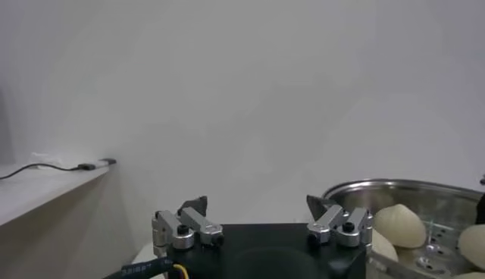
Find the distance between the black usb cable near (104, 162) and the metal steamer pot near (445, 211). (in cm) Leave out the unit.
73.4
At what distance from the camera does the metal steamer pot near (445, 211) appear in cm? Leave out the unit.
42.5
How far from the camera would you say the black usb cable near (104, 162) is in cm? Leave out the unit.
62.5
